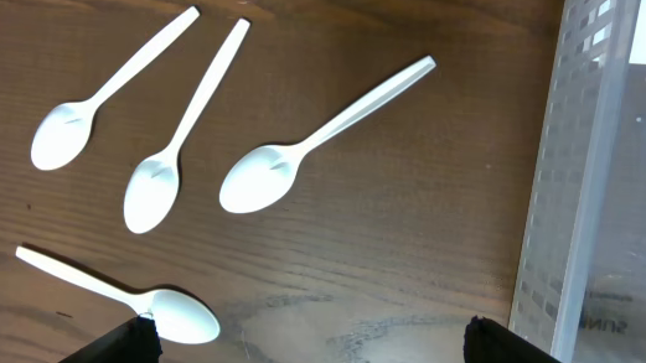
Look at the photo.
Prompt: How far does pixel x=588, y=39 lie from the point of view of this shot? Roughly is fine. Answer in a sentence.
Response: From the viewpoint of this photo, pixel x=588, y=39 is 21 cm away.

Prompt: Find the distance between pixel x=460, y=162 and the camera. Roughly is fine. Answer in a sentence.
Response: Pixel x=460, y=162 appears at a camera distance of 26 cm.

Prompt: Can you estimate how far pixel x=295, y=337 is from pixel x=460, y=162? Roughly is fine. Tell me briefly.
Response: Straight-line distance, pixel x=460, y=162 to pixel x=295, y=337: 16 cm.

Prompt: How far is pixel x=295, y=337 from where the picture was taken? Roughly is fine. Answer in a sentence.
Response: The distance from the camera to pixel x=295, y=337 is 28 cm.

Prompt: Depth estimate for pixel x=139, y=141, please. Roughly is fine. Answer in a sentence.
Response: The estimated depth of pixel x=139, y=141 from the camera is 28 cm.

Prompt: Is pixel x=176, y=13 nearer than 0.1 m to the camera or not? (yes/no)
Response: no

